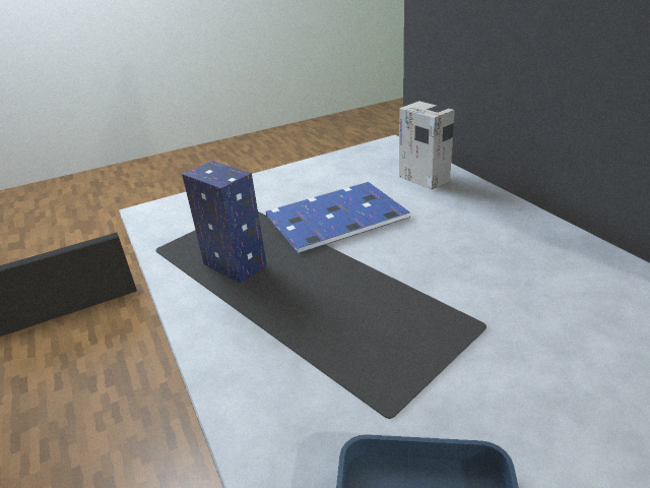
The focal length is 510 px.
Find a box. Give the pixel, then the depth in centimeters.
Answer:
(225,220), 77.1 centimeters

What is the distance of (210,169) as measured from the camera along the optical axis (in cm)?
80.2

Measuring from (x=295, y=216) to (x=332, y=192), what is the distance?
0.116 meters

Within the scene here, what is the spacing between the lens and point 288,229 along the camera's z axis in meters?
0.947

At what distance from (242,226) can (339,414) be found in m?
0.333

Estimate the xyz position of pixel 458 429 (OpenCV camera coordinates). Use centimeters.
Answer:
(15.0, 20.9, 57.4)

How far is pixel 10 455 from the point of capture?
5.305 feet

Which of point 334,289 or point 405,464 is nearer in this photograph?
point 405,464

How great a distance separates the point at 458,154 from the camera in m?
1.190

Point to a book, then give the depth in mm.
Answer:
[335, 216], 976 mm

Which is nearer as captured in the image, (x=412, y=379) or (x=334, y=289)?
(x=412, y=379)

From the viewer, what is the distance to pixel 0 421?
173.7 centimetres

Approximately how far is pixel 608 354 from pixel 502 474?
242 millimetres

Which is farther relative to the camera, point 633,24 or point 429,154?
point 429,154

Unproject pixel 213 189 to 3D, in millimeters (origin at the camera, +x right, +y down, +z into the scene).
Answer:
(-164, -80, 754)

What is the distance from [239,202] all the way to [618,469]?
1.900 feet

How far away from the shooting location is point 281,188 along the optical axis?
1124 millimetres

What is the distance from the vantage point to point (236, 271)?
0.824 metres

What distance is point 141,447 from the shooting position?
1607 millimetres
